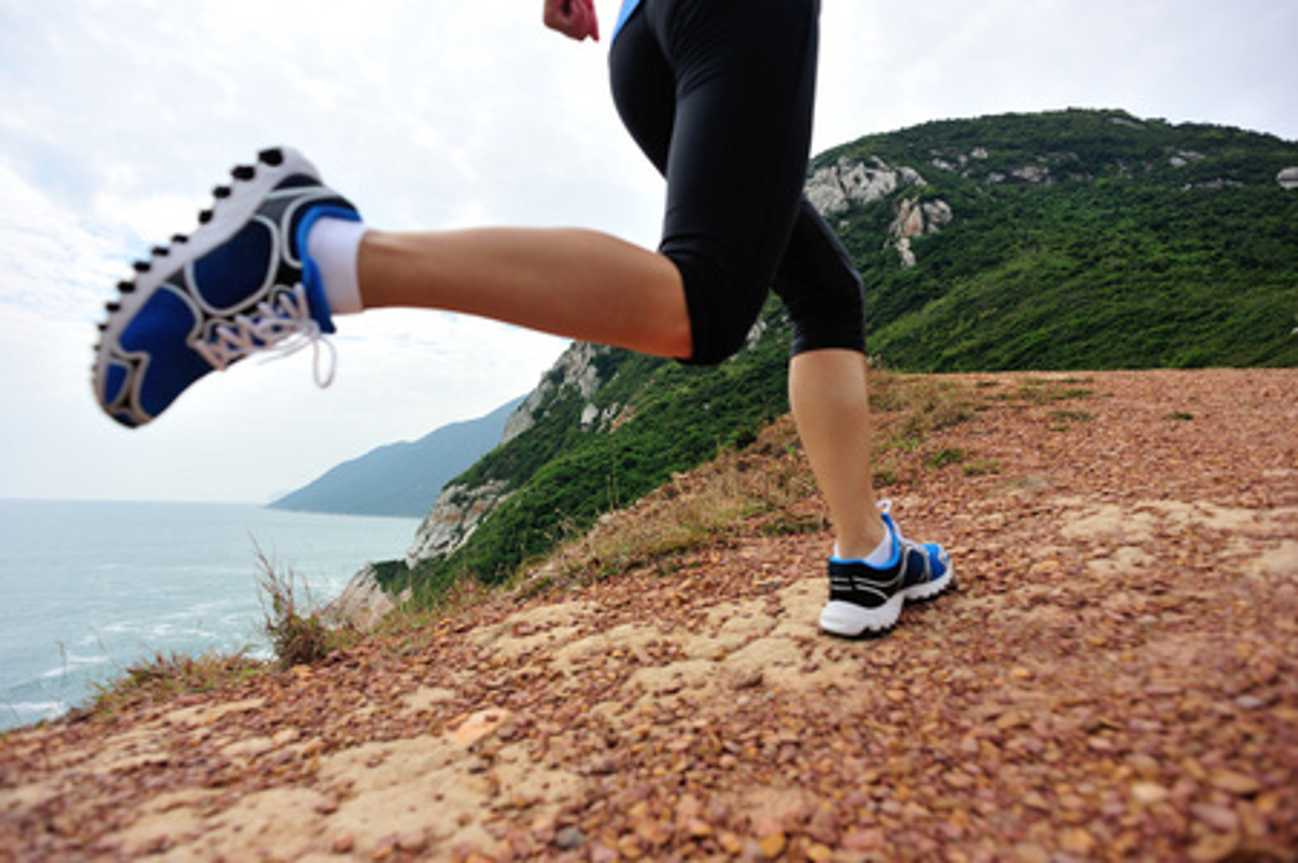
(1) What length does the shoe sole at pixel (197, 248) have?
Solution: I'd put the shoe sole at pixel (197, 248) at 25.1 centimeters.
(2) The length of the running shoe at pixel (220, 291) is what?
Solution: I'd guess 25.7 centimeters.
